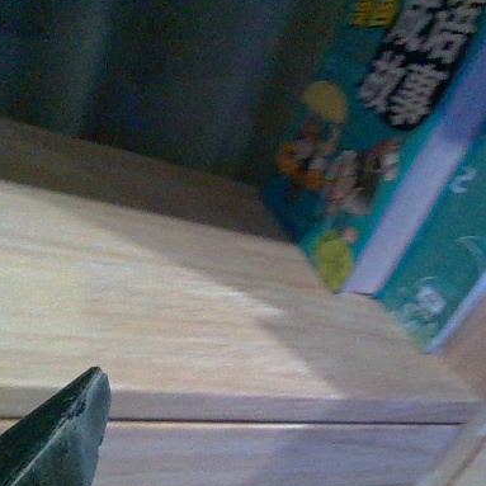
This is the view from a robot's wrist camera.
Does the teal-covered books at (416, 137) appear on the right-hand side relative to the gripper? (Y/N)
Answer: Y
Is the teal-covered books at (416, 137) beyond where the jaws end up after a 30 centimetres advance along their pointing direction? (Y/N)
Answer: N
